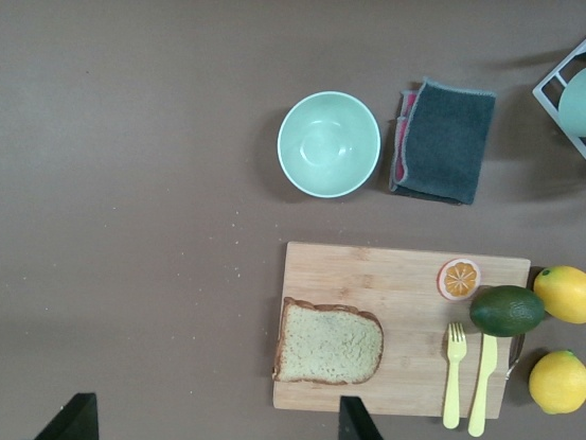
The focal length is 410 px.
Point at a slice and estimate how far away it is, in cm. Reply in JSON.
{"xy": [329, 340], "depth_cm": 54.0}
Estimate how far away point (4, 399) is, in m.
0.585
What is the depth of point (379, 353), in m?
0.549
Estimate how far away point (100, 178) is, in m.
0.528
